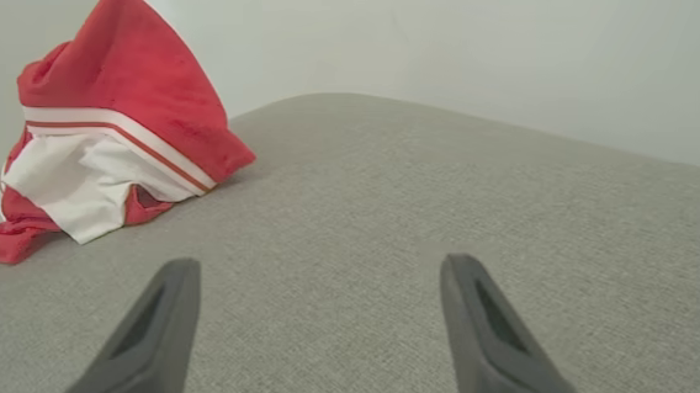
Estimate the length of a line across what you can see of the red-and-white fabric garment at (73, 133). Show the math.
True size ~ 12.9 cm
Edges: (28, 65), (134, 224)
Apparent size = sqrt((134 - 28)**2 + (224 - 65)**2) = 191 px
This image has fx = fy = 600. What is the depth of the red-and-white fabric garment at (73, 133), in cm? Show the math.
Distance = focal length * true size / apparent size = 600 * 12.9 / 191 = 40.5 cm
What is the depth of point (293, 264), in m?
0.316
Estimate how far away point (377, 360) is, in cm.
24.6
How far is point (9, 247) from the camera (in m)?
0.396
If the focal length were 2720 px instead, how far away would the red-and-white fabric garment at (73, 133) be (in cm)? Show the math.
Distance = focal length * true size / apparent size = 2720 * 12.9 / 191 = 183.7 cm
